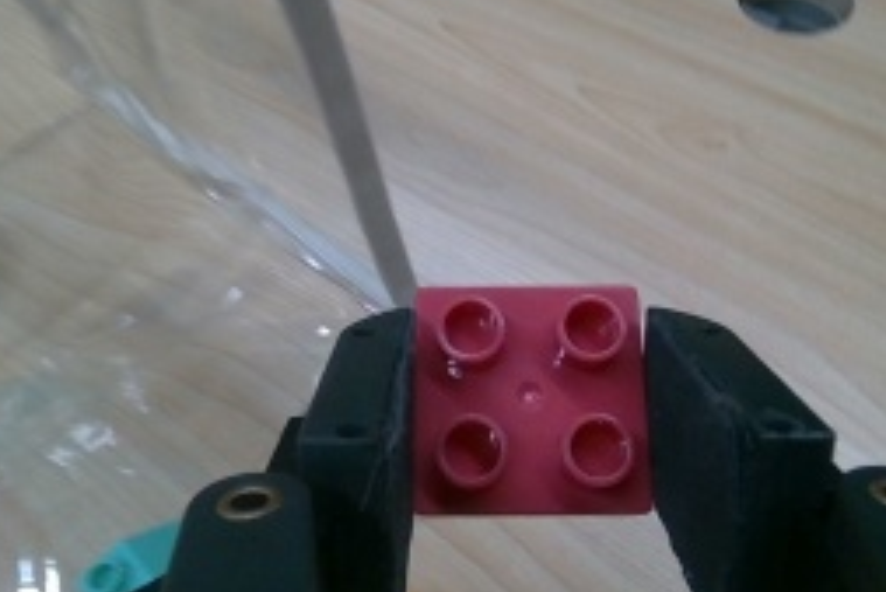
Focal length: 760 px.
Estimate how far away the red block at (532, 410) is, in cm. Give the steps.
Real size ≈ 3.3 cm
Edge pixels: (532, 288), (532, 513)
Size in pixels = 513 - 288 = 225 px
Depth = focal length * real size / size in pixels = 760 * 3.3 / 225 = 11.1 cm
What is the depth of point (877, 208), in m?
0.274
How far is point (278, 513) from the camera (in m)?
0.067
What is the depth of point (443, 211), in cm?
29.0
